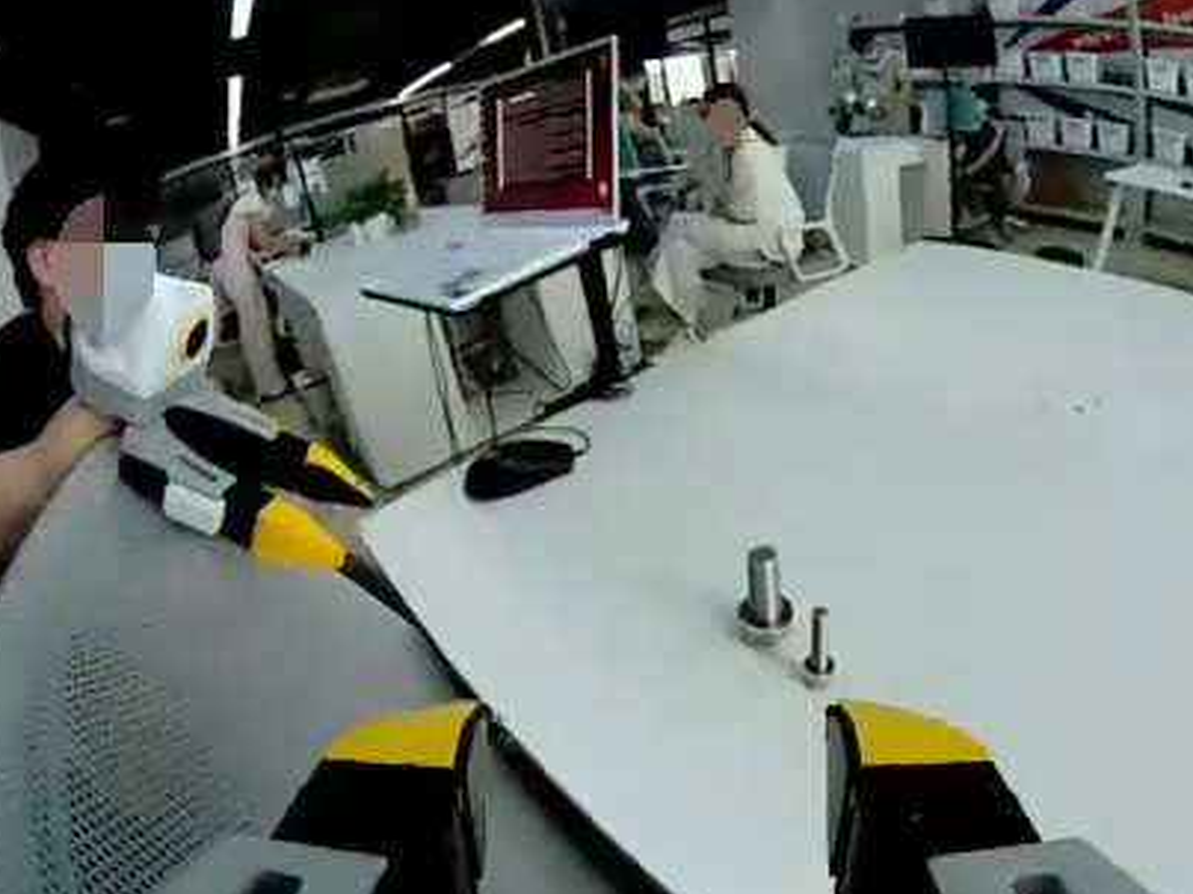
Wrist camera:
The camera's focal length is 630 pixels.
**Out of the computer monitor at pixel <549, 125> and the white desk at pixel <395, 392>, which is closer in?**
the computer monitor

